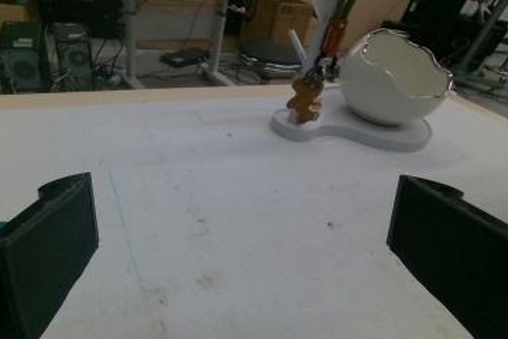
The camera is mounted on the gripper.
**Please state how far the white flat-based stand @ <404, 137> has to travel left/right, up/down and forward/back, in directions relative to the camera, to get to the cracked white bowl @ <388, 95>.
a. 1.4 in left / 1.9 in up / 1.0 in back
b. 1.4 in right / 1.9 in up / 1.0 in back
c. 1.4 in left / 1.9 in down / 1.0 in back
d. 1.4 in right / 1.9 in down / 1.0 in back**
a. 1.4 in left / 1.9 in up / 1.0 in back

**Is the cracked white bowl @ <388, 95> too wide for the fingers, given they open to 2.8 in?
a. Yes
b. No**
a. Yes

